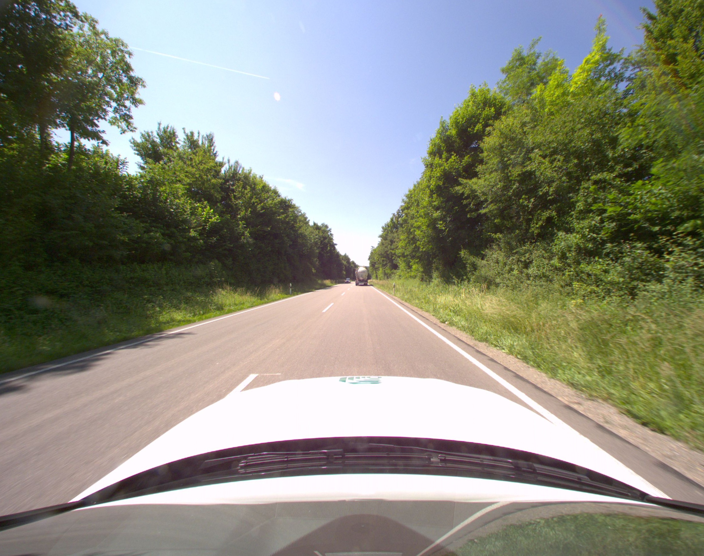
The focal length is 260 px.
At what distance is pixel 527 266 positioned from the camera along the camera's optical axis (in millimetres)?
12095

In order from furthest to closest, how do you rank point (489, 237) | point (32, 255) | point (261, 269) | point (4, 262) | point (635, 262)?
point (261, 269)
point (489, 237)
point (32, 255)
point (4, 262)
point (635, 262)

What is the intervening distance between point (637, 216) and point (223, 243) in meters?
24.3

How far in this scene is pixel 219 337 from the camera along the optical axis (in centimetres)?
708

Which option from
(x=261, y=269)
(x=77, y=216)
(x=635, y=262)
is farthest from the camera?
(x=261, y=269)

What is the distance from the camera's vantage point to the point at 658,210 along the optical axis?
7.02 metres

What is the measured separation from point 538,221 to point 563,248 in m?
1.55

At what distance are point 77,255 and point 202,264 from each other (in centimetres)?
938

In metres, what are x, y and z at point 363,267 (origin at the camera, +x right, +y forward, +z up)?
(1.29, 52.80, 1.76)

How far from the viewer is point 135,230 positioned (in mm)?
13706

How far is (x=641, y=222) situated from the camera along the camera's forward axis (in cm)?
744

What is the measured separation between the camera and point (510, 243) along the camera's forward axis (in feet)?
43.3

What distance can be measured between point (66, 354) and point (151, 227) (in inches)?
497

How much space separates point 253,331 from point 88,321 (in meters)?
5.84

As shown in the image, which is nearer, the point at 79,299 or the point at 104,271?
the point at 79,299

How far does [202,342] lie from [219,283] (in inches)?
594

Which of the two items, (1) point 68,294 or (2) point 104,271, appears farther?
(2) point 104,271

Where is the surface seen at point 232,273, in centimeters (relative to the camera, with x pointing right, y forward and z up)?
(-1032, 2178, 23)

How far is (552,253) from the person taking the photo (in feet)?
34.2

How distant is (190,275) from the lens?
16.5 meters

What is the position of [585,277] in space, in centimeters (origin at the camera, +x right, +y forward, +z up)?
(738, 851, -3)

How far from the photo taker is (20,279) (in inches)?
347
